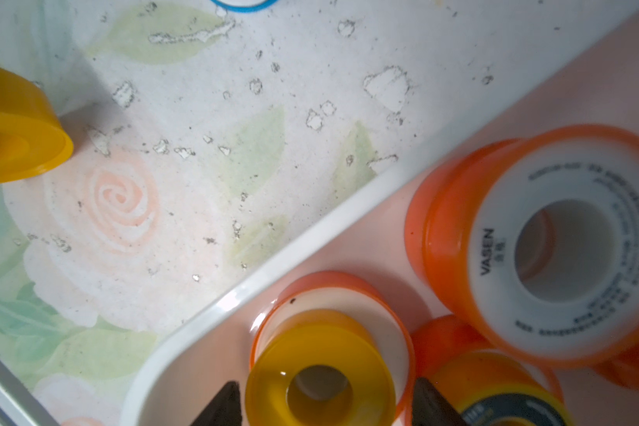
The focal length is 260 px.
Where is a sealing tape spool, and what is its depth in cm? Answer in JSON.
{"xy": [584, 180], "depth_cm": 7.6}
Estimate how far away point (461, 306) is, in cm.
8.6
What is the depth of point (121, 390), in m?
0.148
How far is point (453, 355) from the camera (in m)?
0.111
